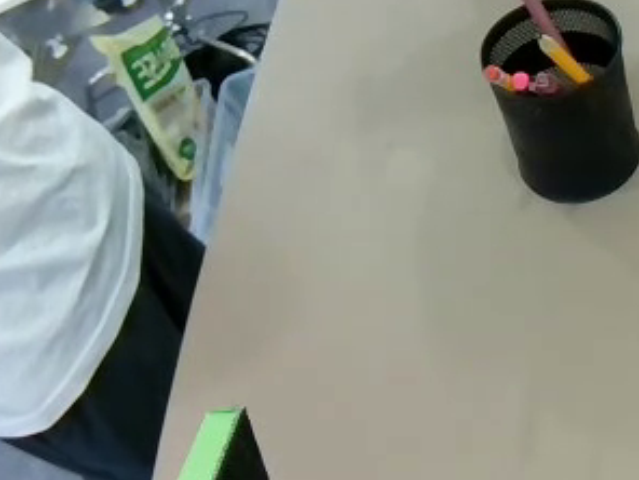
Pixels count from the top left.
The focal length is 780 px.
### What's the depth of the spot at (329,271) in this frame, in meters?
Roughly 0.524 metres from the viewpoint.

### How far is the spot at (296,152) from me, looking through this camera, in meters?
Maybe 0.603 metres.

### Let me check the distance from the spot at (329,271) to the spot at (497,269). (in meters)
That's roughly 0.116 metres.

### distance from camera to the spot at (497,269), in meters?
That's 0.469 metres.

